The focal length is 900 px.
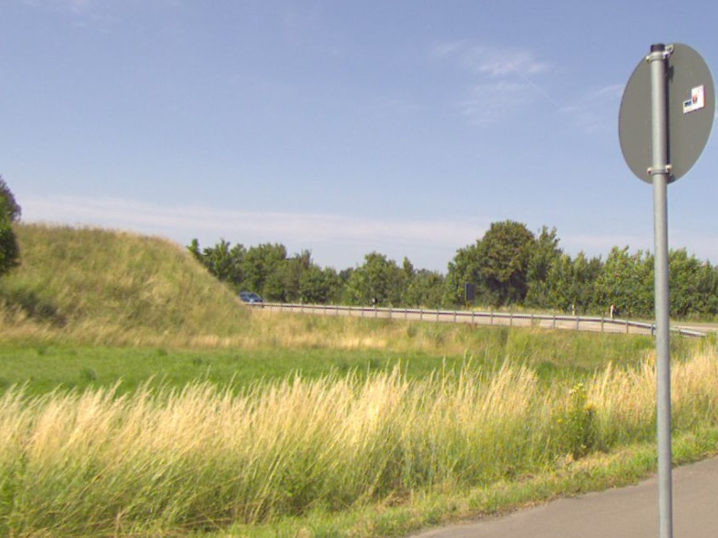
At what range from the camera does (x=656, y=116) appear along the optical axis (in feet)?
13.2

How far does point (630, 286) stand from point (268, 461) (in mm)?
70419

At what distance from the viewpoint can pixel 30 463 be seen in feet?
23.1

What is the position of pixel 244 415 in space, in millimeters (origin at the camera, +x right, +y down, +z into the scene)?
(-1051, 1316, 8424)

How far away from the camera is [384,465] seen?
9280 millimetres

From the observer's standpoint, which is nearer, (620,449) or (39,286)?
(620,449)

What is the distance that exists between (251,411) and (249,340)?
47.8 metres

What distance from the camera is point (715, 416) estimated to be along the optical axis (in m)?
14.8

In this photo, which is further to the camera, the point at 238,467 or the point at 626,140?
the point at 238,467

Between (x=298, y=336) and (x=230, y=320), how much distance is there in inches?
179

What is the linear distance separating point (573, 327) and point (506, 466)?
37.3m

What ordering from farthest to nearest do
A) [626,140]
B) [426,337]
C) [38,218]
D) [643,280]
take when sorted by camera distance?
[643,280], [38,218], [426,337], [626,140]

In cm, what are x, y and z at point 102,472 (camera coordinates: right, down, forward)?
(-205, 157, 732)

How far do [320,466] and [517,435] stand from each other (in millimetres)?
3536

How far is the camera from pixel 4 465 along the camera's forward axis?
6993 mm

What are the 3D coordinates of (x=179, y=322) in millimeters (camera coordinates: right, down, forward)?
(-10797, 3182, 55405)

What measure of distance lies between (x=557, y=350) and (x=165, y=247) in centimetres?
3475

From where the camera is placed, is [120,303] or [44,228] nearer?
[120,303]

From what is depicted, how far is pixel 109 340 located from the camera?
160 feet

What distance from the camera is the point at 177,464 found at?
755 centimetres

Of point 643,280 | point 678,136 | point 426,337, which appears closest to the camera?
point 678,136

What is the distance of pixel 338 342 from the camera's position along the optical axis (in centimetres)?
5678

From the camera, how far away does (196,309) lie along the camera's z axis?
195 ft
